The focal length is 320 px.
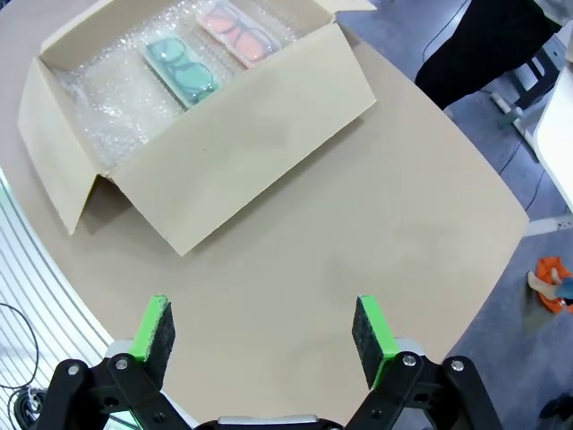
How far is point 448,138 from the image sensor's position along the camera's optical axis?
0.471 m

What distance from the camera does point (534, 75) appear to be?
5.154 ft

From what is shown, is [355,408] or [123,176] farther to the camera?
[355,408]

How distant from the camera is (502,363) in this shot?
1308 mm

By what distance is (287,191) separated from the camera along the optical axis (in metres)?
0.431

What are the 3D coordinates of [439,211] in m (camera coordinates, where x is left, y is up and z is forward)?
(-0.227, 0.015, 0.449)

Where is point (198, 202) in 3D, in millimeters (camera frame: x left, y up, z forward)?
(102, 23, 365)

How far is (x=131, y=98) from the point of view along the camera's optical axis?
0.418 m

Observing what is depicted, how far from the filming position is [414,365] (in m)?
0.090

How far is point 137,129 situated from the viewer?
41.1 centimetres

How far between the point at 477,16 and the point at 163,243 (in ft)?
3.136

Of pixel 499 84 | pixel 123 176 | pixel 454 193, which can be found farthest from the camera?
pixel 499 84

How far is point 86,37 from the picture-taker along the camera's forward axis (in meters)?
0.368

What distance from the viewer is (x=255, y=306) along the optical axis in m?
0.405

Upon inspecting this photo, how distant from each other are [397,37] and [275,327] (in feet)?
5.757

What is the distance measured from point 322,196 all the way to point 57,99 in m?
0.377

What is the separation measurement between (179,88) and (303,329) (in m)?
0.368

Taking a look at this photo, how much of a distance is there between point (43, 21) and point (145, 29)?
0.974 ft

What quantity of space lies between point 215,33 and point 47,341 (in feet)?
2.142

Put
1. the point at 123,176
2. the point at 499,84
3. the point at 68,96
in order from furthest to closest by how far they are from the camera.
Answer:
the point at 499,84 → the point at 68,96 → the point at 123,176

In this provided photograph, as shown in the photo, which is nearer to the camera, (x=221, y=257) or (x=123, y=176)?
(x=123, y=176)

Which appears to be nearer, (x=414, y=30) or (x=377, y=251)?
(x=377, y=251)

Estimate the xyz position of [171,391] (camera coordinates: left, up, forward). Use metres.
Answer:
(0.156, -0.228, 0.377)
